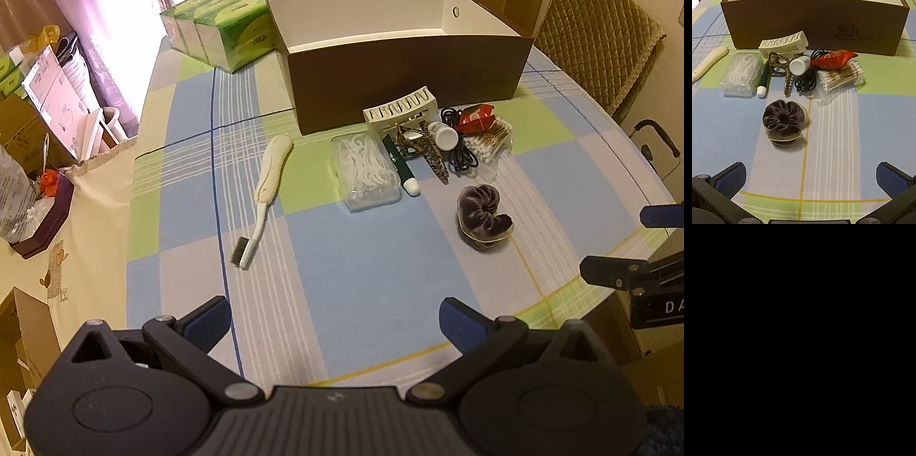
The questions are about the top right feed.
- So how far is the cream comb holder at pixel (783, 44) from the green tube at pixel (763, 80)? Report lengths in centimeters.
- 7.0 cm.
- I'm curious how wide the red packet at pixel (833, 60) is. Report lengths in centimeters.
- 3.0 cm.
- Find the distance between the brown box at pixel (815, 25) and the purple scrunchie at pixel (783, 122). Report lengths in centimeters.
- 17.5 cm.
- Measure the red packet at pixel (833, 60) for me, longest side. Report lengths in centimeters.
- 7.2 cm.
